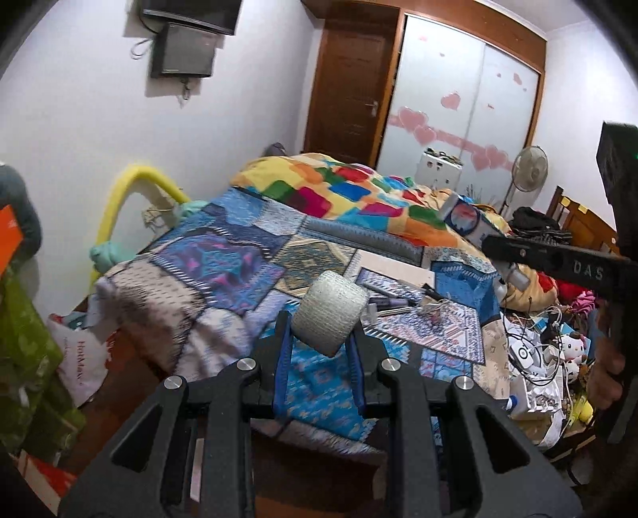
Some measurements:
- camera to pixel <259, 408> distance pls
Roughly is fine.
- 64 millimeters
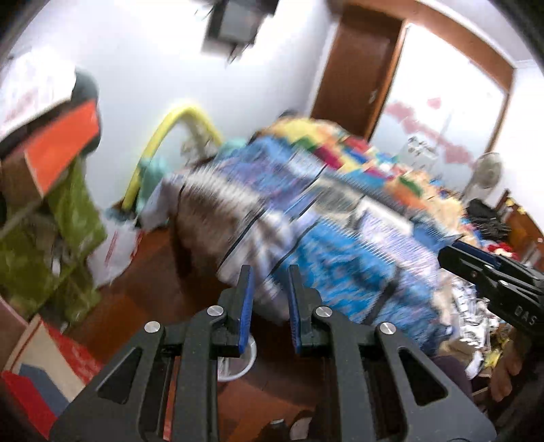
- camera to pixel <202, 236> distance pls
Roughly is fine.
- 526 millimeters
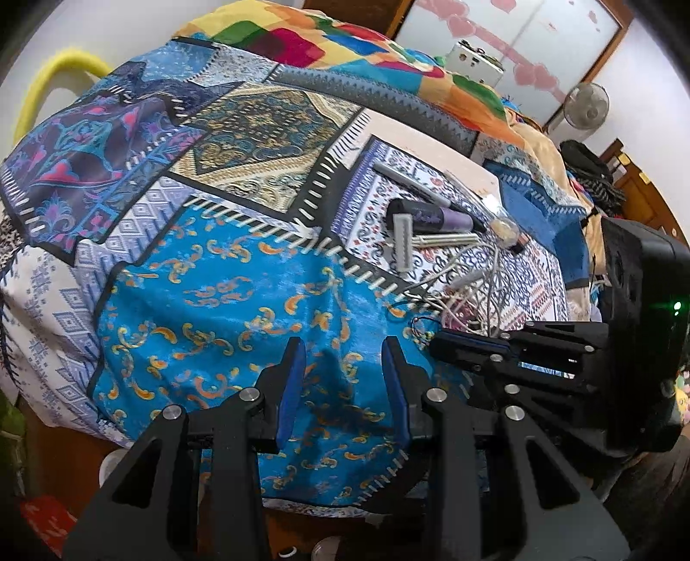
- camera to pixel <401, 405> distance pls
Roughly is fine.
- 77 millimeters
